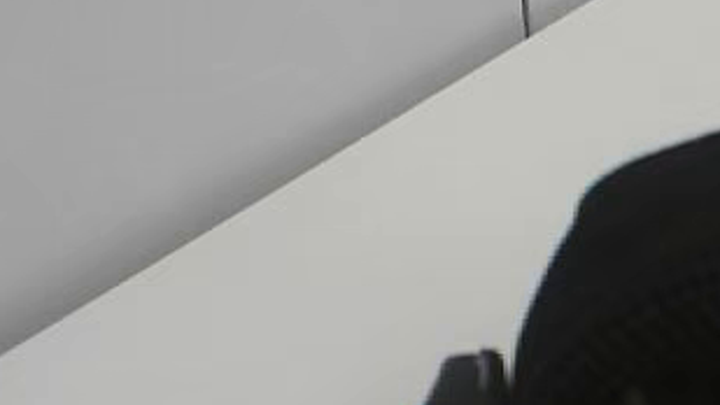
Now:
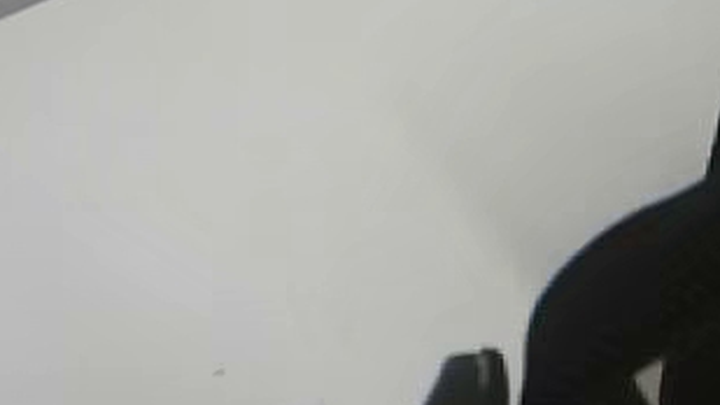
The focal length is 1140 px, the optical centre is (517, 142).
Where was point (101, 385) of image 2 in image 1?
out of view
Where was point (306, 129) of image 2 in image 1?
out of view
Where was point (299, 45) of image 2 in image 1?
out of view
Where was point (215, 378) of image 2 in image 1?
out of view
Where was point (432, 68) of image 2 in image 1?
out of view
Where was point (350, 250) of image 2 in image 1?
out of view
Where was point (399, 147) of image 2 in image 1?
out of view
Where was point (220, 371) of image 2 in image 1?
out of view
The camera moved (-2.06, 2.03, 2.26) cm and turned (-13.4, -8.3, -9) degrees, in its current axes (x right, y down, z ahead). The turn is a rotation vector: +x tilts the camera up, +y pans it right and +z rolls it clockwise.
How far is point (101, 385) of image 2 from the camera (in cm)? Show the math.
Same point in image 1: out of view, so can't triangulate
Depth by eye ≈ 31.6 cm
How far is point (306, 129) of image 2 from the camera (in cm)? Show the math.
Same point in image 1: out of view, so can't triangulate
Depth by eye ≈ 37.9 cm
